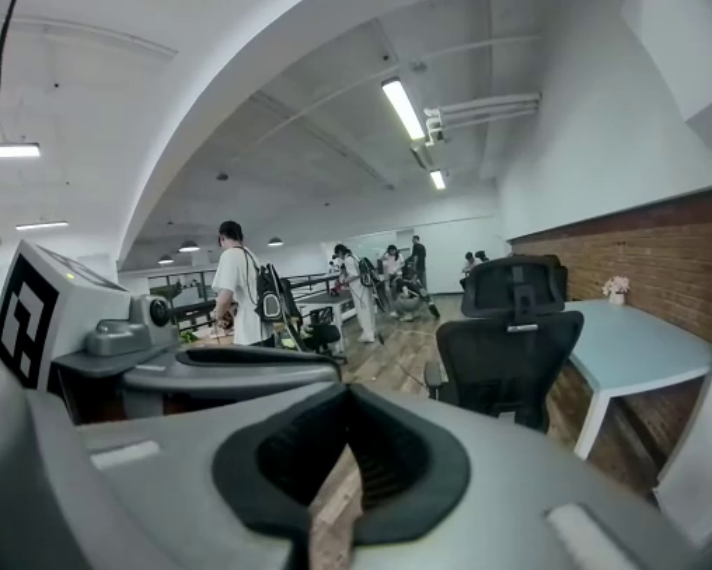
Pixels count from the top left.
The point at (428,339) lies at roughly 324.0cm from the camera.
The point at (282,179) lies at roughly 453.7cm from the camera.
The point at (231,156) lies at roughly 311.8cm from the camera.
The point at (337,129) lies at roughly 311.9cm from the camera.
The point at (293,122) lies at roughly 266.4cm from the camera.
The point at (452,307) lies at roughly 491.9cm from the camera.
